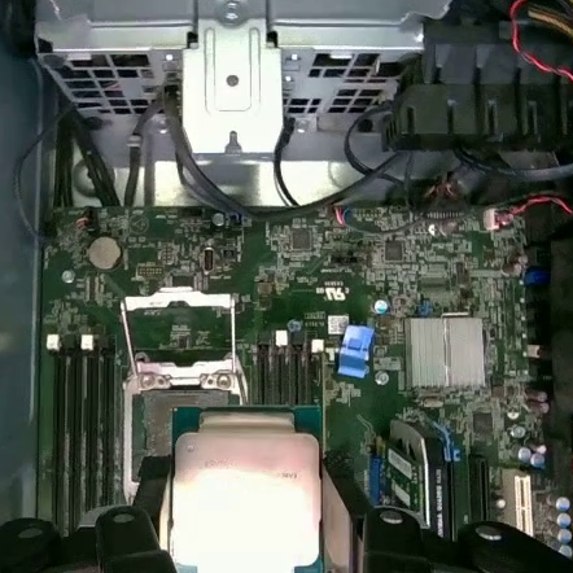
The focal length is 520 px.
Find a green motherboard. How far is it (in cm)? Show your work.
Location: (263, 297)
Endpoints: (40, 367), (526, 374)
Size in pixels = √((526 − 40)² + (374 − 367)²) = 486 px
Real size ≈ 30.0 cm
Depth = focal length × real size ÷ size in pixels = 520 × 30.0 ÷ 486 = 32.1 cm
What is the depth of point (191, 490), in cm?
14.7
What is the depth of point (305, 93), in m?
0.30
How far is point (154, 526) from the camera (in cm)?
11.2
